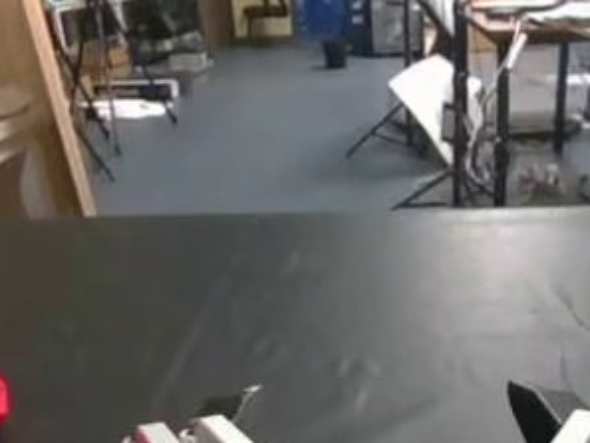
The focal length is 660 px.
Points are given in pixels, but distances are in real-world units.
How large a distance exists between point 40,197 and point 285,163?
2.190 metres

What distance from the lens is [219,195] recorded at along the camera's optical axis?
3.116 m

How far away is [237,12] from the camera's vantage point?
6.838 meters

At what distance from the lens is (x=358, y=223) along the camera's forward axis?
60.8 centimetres

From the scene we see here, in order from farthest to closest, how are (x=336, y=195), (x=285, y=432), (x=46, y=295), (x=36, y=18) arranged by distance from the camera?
(x=336, y=195) → (x=36, y=18) → (x=46, y=295) → (x=285, y=432)

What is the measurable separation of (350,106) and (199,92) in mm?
1387

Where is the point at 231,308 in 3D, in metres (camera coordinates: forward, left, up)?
(0.490, 0.046, -0.065)

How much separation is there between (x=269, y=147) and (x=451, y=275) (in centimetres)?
328.8

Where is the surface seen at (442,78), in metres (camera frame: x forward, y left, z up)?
(3.366, -0.768, 0.739)

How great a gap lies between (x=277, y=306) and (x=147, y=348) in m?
0.095

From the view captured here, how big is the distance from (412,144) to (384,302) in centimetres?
310.6

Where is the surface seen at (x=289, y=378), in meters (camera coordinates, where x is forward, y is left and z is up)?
(0.404, 0.003, -0.097)

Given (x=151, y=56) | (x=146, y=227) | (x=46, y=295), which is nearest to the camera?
(x=46, y=295)

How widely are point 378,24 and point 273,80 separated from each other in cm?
128.7

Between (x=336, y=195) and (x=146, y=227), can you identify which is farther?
(x=336, y=195)

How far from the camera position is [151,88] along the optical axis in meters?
4.888

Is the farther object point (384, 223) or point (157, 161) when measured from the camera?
point (157, 161)

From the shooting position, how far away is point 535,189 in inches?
105.70

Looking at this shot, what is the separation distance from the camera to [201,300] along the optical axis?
0.508m

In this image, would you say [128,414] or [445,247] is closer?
[128,414]

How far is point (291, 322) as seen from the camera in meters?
0.463

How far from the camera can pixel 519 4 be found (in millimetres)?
2505

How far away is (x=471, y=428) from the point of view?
343 mm
